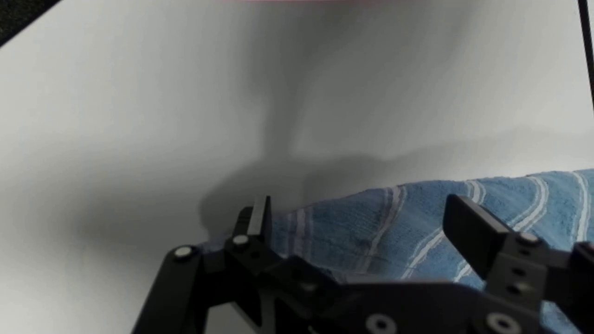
Give me the range from the camera to the surface at (420, 20). In centimeters, please.

19.0

Give me the range from the camera to the surface at (183, 138). In centimeters, please.

15.0

Give me the range from the camera to the surface at (314, 133). In centimeters, please.

17.9

Give me the range from the camera to the surface at (286, 263). In centimeters, please.

9.4

Give me the range from the camera to the surface at (567, 22). In centimeters, please.

24.7

